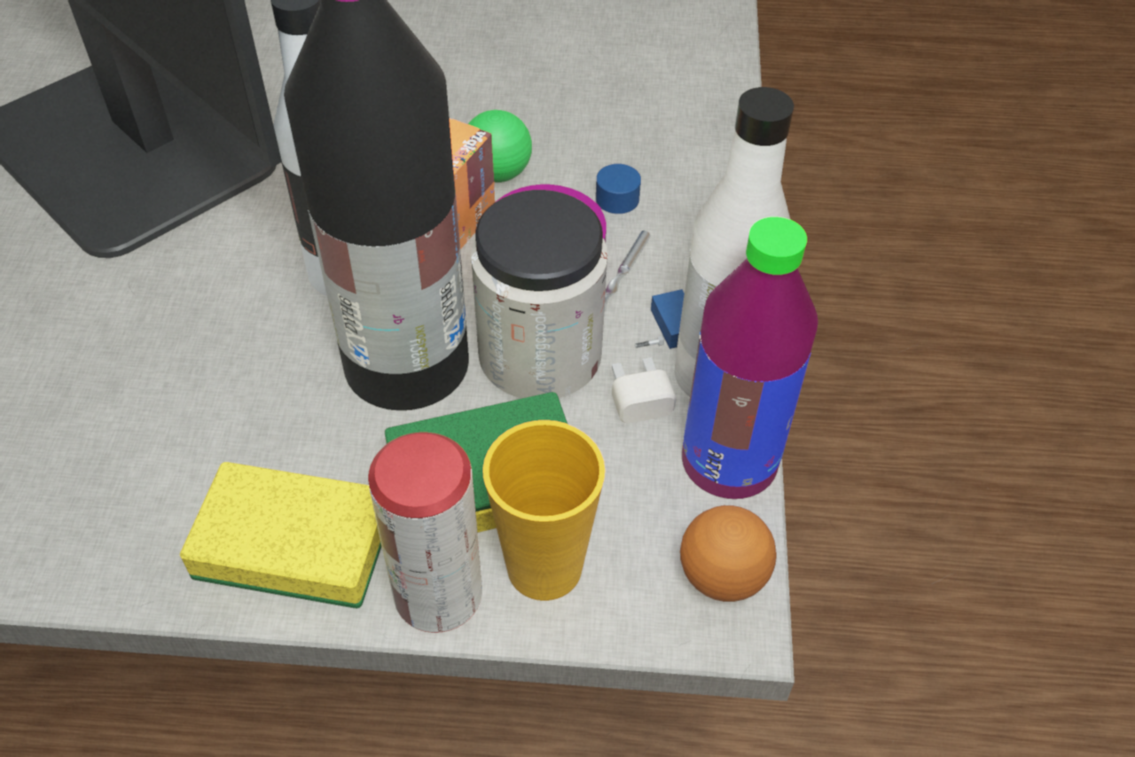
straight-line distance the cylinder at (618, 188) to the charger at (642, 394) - 20 cm.
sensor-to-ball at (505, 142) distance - 88 cm.
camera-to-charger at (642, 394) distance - 76 cm.
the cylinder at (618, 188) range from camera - 89 cm.
